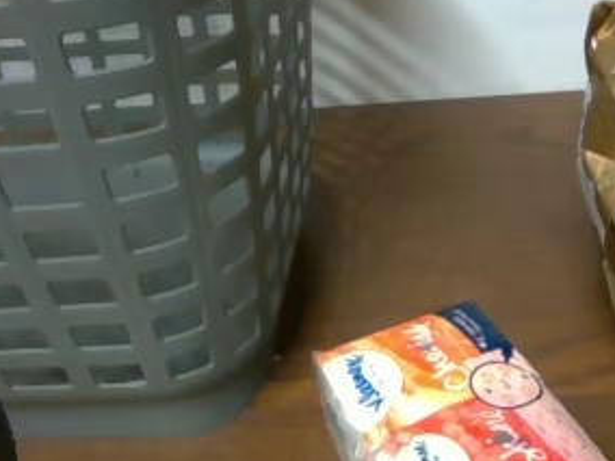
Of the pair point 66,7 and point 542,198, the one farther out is point 542,198.
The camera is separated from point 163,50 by 20.8 cm.
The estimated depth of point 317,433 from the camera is 31.8 cm.
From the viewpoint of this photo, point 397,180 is 49.9 cm away.
